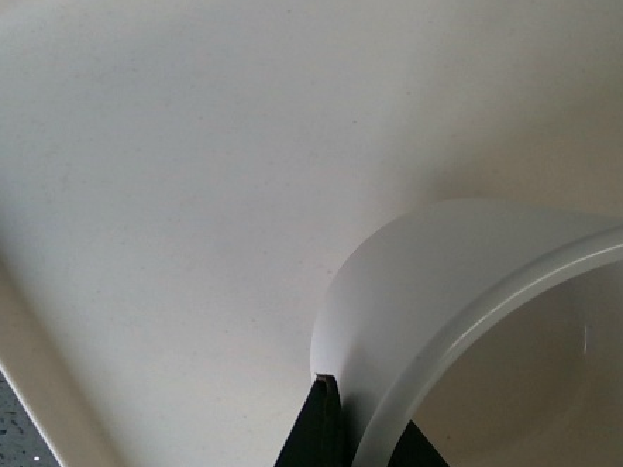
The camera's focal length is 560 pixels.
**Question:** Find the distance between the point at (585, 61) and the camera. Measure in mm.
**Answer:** 187

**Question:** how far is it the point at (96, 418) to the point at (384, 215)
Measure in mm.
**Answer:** 117

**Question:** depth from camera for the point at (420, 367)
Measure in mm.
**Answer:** 70

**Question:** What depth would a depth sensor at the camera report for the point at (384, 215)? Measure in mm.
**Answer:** 186

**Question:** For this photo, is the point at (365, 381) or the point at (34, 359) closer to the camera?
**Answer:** point at (365, 381)

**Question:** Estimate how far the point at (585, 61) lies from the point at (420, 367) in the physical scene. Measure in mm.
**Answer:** 156

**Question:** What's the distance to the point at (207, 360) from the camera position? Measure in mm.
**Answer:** 184

